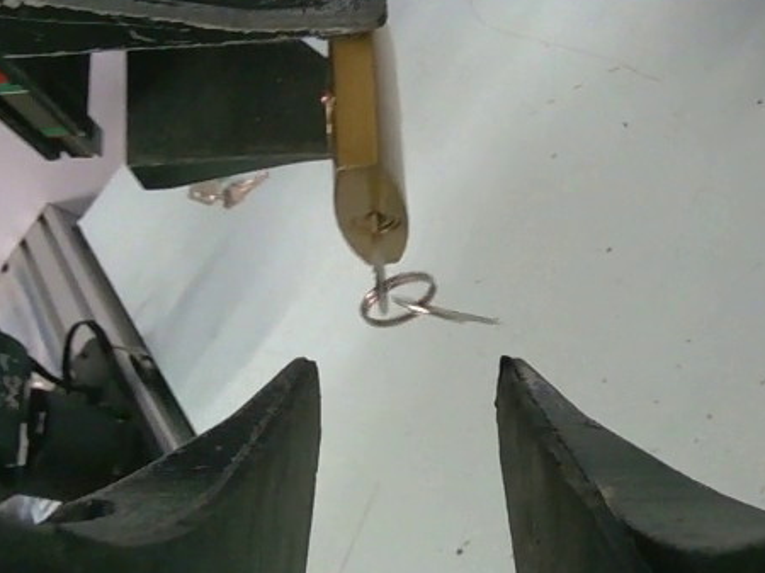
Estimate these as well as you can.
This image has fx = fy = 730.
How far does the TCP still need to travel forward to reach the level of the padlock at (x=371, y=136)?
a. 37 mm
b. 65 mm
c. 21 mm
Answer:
a. 37 mm
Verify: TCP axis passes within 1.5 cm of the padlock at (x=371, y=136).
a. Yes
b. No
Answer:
b. No
